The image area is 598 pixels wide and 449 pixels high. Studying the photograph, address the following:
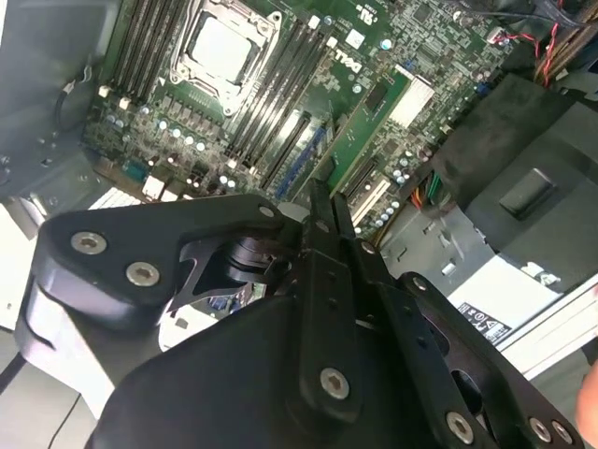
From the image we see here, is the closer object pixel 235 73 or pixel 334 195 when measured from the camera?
pixel 334 195

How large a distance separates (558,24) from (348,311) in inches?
10.70

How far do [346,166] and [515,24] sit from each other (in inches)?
10.07

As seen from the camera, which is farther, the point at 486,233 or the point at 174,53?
the point at 174,53

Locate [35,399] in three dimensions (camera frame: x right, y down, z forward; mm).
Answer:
(-1175, 796, 1637)

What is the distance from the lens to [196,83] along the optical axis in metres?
0.34

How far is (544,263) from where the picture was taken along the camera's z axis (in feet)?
0.83

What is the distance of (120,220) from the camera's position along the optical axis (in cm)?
8.5

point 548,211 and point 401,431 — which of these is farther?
point 548,211

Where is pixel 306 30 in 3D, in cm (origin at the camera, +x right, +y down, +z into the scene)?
(0.7, -16.5, 31.7)

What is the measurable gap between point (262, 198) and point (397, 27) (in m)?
0.27

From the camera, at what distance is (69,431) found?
1702 millimetres

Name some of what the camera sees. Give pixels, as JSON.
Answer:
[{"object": "green strip", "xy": [374, 126]}]

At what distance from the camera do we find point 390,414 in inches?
2.82

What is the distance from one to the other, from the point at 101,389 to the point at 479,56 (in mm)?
366

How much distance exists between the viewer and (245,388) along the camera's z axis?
65 mm

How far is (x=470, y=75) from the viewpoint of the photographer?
33.0 centimetres

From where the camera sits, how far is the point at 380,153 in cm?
37.3
